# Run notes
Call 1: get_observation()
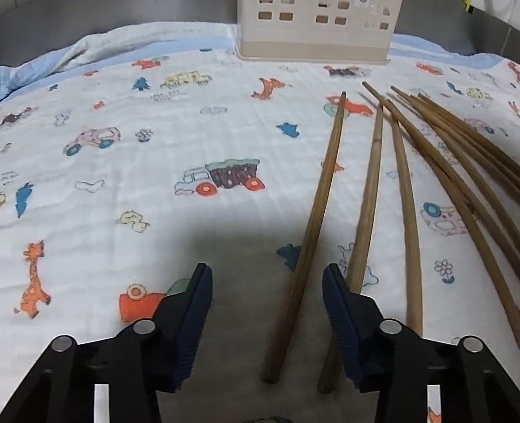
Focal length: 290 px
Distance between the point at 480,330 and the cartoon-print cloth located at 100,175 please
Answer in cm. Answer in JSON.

{"result_cm": 25.3}

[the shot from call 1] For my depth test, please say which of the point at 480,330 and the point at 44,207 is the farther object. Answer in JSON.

{"result": "point at 44,207"}

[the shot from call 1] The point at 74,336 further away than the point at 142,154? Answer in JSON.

{"result": false}

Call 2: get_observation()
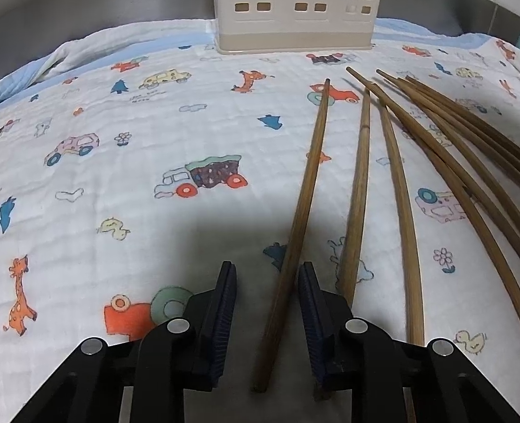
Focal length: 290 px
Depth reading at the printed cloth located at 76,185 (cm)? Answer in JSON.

{"result_cm": 16.4}

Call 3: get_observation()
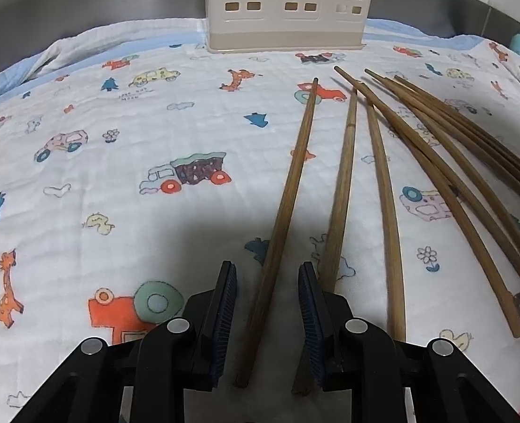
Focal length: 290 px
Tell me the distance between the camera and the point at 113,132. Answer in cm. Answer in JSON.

{"result_cm": 19.1}

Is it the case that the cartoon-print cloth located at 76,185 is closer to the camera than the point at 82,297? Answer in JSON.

{"result": false}

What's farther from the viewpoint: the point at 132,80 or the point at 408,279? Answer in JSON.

{"result": "point at 132,80"}

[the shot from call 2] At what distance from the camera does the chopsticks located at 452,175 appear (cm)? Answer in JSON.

{"result_cm": 16.5}

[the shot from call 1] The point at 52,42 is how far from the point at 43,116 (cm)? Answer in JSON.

{"result_cm": 16.8}

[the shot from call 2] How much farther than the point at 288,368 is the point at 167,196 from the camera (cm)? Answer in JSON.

{"result_cm": 5.3}

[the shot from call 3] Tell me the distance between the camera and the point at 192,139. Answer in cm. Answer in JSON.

{"result_cm": 18.6}

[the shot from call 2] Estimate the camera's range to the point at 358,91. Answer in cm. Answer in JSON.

{"result_cm": 23.2}

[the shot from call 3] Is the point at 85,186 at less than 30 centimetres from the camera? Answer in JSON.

{"result": true}

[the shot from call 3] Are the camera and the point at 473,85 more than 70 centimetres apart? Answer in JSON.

{"result": false}

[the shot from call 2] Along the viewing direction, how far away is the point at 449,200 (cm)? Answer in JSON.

{"result_cm": 15.8}

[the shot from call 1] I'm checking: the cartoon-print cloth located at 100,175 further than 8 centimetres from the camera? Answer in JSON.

{"result": true}

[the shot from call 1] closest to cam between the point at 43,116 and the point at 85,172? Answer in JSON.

{"result": "point at 85,172"}

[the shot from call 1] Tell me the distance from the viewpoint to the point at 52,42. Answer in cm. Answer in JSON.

{"result_cm": 27.8}

